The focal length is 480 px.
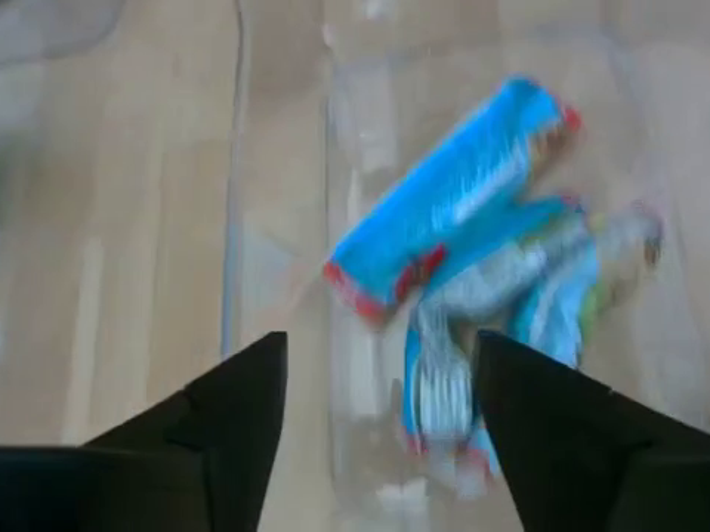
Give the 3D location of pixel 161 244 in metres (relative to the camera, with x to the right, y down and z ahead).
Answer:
(-0.105, -0.012, 0.258)

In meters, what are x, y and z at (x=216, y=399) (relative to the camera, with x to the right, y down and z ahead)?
(-0.020, 0.020, 0.070)

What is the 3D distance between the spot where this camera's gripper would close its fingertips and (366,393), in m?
0.104

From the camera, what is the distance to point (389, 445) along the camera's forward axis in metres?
0.199

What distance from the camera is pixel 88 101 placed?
0.306m

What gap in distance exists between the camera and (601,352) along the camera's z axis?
0.194 meters

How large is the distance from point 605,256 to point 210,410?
0.157m

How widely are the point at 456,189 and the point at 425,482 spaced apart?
0.119 m

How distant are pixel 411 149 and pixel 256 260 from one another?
96mm

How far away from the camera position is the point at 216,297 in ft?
0.787

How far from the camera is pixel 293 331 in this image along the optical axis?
22.5 centimetres

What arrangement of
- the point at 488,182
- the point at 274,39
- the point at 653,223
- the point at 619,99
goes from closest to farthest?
the point at 653,223 < the point at 488,182 < the point at 619,99 < the point at 274,39

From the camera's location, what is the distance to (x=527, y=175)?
0.674 ft

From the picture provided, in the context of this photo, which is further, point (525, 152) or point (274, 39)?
point (274, 39)

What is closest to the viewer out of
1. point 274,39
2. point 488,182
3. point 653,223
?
point 653,223

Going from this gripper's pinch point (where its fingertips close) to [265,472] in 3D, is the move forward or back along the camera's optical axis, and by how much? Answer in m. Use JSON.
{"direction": "back", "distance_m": 0.039}

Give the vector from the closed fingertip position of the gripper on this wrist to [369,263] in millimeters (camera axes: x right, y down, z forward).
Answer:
(-1, -21, 86)

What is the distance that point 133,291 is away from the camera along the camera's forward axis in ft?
0.826

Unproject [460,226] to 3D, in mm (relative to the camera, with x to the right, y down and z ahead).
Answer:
(43, -16, 198)

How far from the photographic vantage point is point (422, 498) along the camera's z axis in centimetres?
18.9

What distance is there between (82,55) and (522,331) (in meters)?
0.333

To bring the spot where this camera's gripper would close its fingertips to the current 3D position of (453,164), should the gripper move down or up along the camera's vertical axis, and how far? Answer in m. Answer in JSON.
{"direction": "up", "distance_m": 0.062}

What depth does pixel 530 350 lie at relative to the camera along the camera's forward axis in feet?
0.314

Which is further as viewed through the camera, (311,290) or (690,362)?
(311,290)

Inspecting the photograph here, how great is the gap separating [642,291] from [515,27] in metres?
0.150

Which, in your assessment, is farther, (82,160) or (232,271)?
(82,160)

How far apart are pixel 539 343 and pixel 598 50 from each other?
15.6 cm
